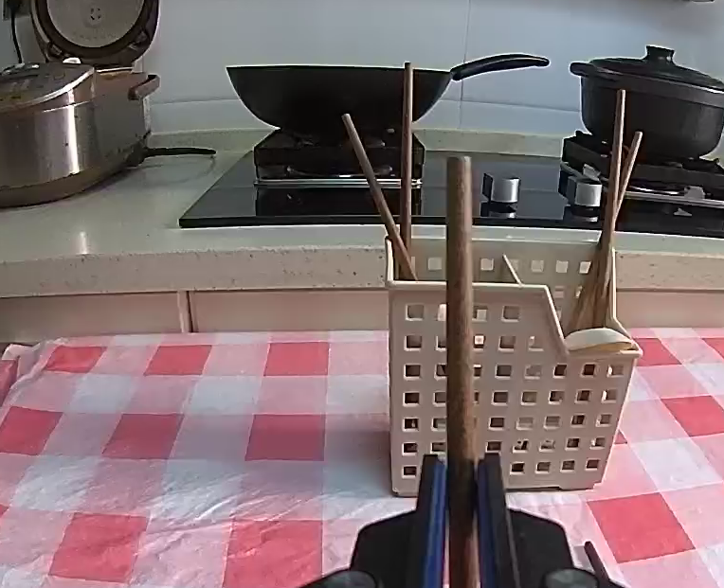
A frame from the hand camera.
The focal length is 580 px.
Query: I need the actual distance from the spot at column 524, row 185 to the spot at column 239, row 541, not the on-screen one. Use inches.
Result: 23.6 inches
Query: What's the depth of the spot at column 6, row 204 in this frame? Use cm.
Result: 71.0 centimetres
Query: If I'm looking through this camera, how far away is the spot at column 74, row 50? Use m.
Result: 0.907 metres
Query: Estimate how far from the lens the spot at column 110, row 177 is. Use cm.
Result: 84.7 centimetres
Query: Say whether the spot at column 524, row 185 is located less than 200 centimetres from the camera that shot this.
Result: Yes
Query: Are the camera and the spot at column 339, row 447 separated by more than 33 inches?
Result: No
